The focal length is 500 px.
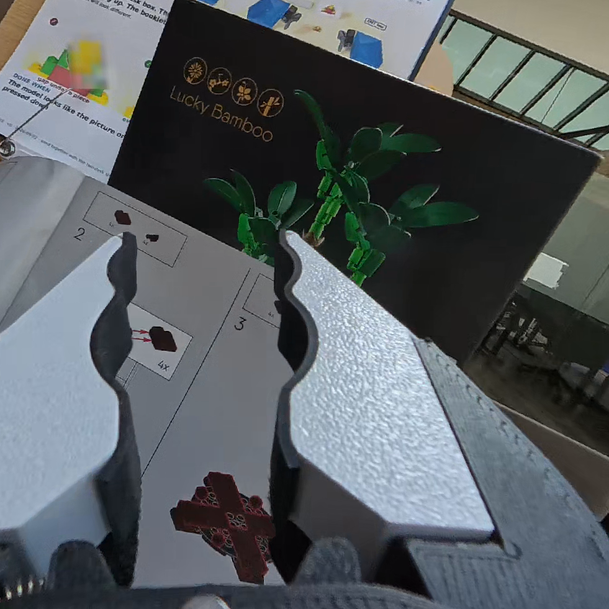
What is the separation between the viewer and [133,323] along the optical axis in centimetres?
23.3

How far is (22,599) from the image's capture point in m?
0.049

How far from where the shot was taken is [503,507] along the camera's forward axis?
0.239 feet

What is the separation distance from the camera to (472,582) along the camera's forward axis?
0.210 feet

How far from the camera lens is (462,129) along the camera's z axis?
0.207 metres

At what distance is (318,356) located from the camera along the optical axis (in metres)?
0.092

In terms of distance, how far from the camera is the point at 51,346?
0.280 ft

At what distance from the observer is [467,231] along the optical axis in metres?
0.214

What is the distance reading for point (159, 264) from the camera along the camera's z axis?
0.235 metres
